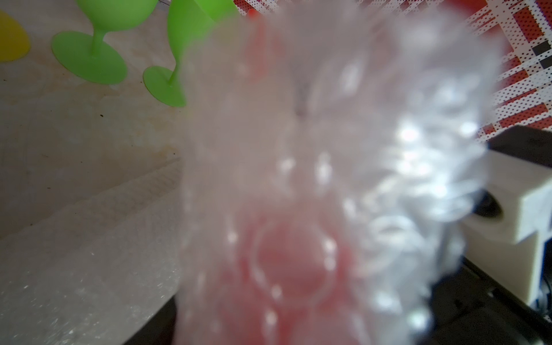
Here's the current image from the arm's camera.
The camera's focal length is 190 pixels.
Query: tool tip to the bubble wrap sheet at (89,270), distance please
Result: 8.4 inches
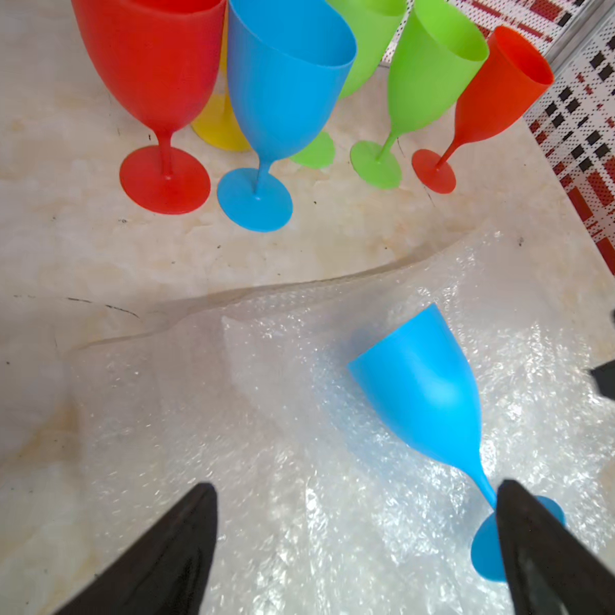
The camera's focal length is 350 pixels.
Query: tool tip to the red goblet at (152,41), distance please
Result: 9.1 inches
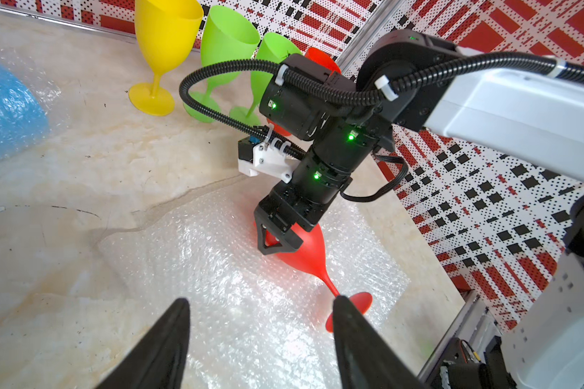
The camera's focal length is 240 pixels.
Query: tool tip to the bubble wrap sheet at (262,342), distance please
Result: 9.8 inches
